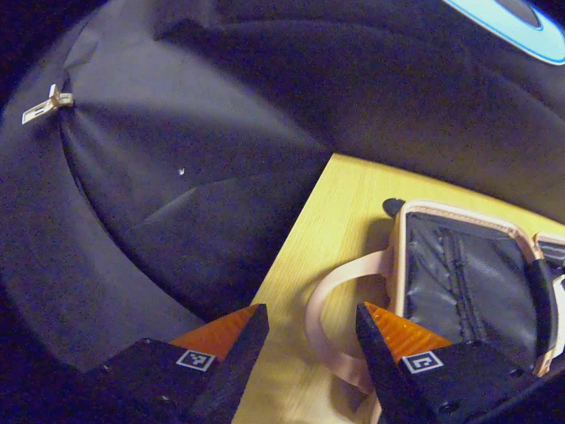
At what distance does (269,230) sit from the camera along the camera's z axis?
0.361 m

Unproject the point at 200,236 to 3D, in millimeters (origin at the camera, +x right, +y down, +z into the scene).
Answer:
(-145, 47, 371)

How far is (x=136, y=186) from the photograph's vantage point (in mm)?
357

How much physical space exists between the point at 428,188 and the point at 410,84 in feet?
0.669

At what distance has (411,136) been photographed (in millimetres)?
265

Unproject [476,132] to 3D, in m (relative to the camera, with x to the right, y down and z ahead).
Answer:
(0.263, -0.127, 0.202)

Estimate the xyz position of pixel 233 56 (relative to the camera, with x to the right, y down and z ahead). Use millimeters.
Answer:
(-80, -239, 230)

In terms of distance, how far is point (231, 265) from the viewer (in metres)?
0.338

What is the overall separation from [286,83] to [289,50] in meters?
0.059

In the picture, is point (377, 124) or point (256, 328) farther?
point (377, 124)

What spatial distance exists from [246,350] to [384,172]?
0.344m

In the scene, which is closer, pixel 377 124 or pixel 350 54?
pixel 350 54

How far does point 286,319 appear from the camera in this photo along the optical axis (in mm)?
210

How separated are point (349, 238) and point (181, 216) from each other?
306 mm

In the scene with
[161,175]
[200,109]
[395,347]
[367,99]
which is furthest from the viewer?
[161,175]

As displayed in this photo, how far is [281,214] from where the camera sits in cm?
37.3

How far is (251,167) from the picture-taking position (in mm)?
406

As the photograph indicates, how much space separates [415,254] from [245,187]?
31.6cm

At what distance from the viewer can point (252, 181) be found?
416 mm

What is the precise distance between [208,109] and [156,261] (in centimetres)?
30.3

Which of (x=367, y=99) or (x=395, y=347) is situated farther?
(x=367, y=99)

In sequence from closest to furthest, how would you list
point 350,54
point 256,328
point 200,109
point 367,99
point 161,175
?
point 256,328 → point 350,54 → point 367,99 → point 200,109 → point 161,175

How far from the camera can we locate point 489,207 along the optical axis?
0.289 meters
